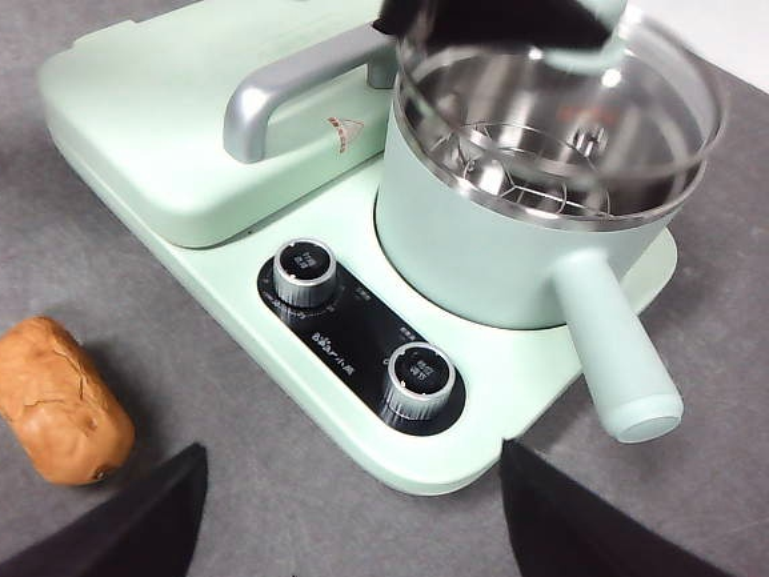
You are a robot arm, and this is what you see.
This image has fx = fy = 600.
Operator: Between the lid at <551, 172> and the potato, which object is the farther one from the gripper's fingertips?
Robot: The potato
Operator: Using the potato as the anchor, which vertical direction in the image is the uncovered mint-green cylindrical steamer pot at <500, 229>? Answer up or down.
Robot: Up
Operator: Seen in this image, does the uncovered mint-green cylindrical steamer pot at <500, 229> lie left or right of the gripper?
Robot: Right
